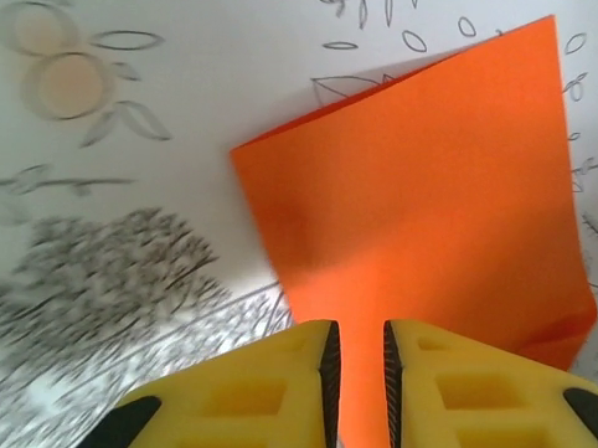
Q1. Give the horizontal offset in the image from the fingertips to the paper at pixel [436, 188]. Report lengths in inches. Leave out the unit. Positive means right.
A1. 0.8

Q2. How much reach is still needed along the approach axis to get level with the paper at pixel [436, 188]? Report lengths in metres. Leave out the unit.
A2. 0.038

